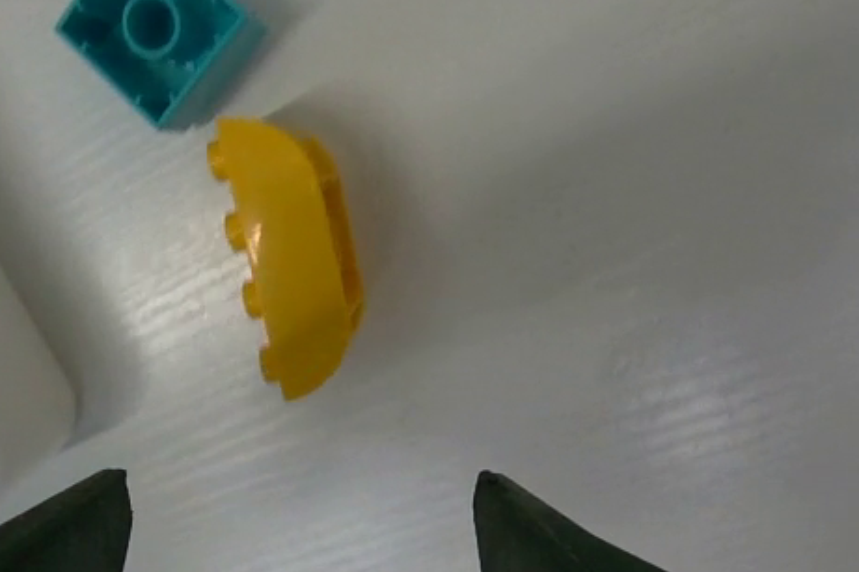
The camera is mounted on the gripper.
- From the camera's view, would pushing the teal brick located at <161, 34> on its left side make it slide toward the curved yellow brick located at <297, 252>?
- yes
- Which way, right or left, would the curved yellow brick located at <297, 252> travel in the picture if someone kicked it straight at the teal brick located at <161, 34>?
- left
